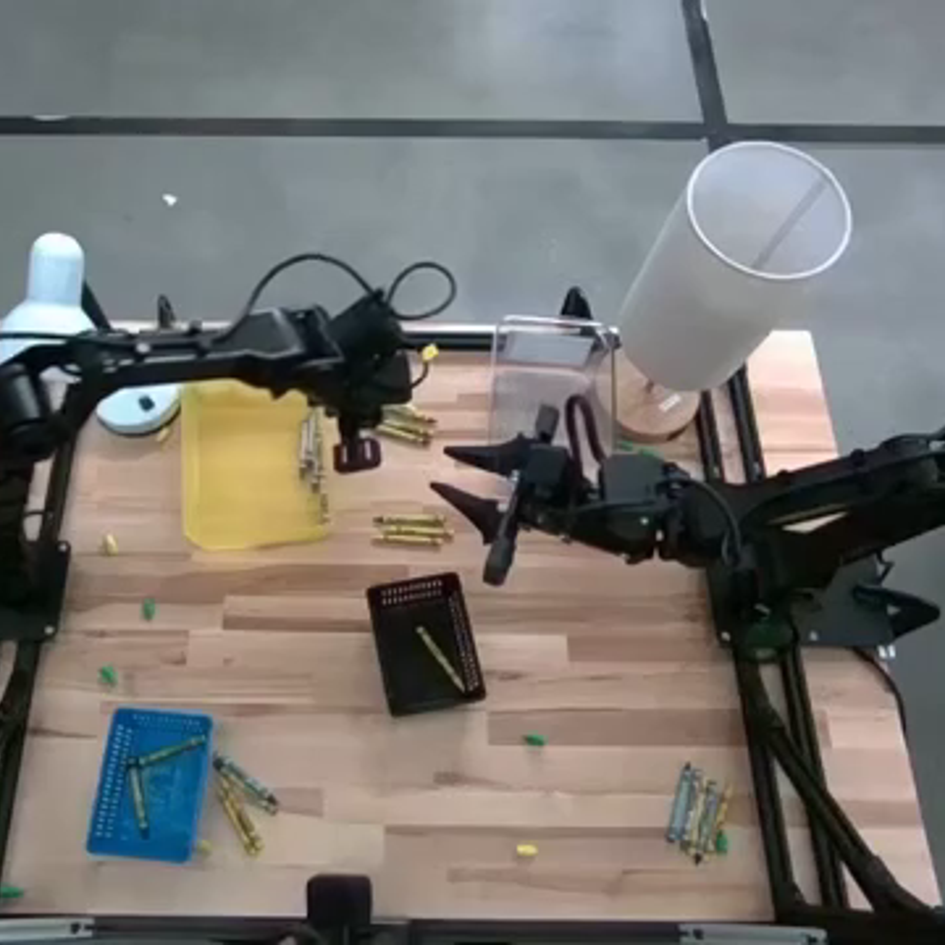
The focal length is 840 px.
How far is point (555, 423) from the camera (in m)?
0.822
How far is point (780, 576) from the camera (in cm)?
88.7
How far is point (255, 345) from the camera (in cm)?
80.7
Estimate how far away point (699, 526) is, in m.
0.768
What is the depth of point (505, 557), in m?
0.768
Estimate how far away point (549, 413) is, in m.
0.821
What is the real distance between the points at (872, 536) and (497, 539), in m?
0.366
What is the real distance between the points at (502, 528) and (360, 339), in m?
0.244
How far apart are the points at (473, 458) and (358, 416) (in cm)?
20.2
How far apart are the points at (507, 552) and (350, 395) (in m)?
0.269
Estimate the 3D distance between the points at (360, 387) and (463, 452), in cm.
16.7
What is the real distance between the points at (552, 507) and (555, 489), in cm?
1.7
